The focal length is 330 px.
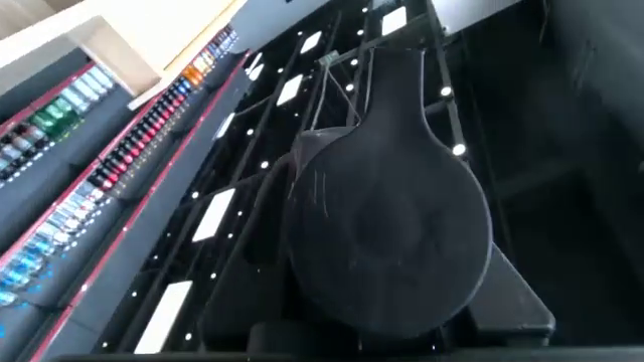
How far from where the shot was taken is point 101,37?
74.3 cm

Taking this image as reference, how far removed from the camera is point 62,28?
1.732ft

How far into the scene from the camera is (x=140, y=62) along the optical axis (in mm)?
775
